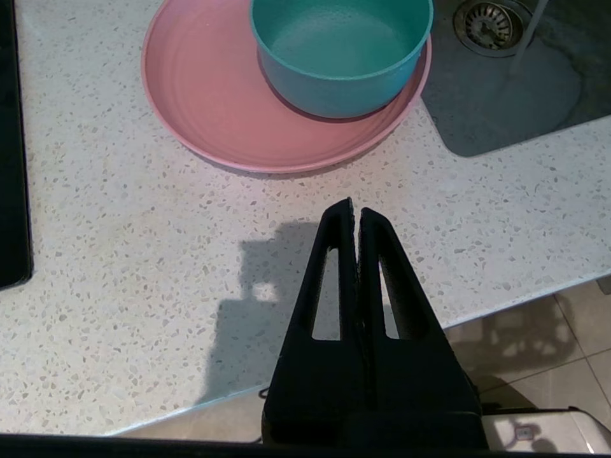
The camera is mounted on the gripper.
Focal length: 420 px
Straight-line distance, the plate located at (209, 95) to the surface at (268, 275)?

13.9 centimeters

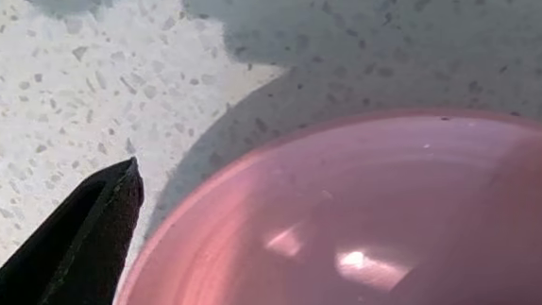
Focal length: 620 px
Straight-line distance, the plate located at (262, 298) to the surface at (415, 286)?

4.9 centimeters

